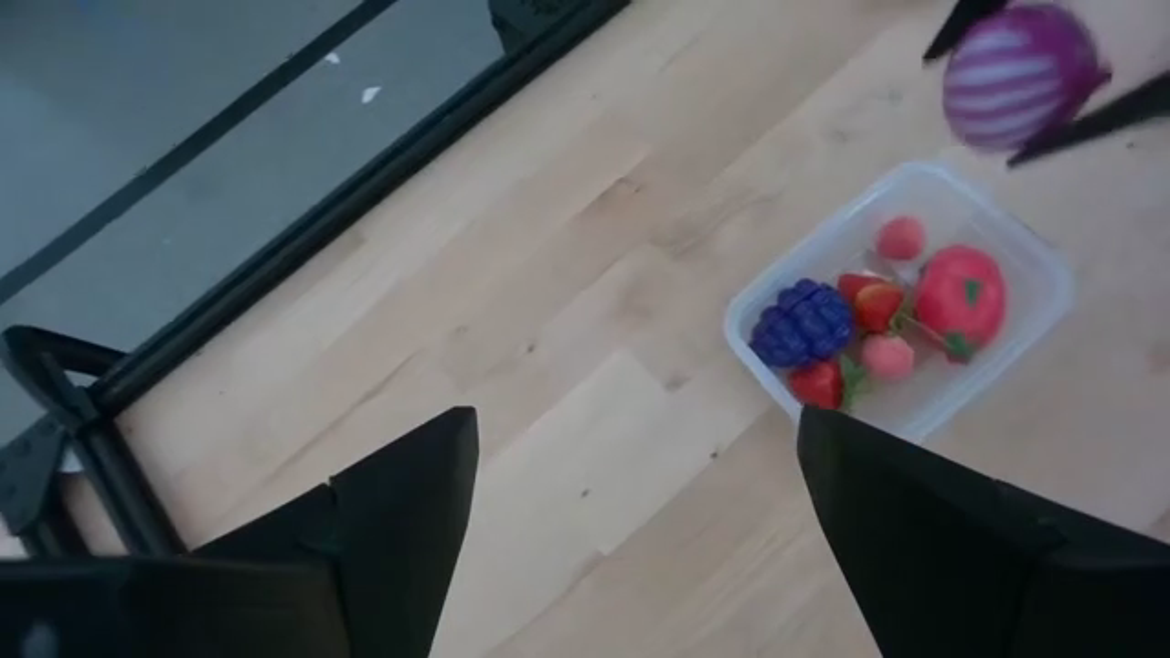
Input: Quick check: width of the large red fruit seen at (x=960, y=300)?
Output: About 5.1 centimetres
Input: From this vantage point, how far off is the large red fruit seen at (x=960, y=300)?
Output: About 33.2 centimetres
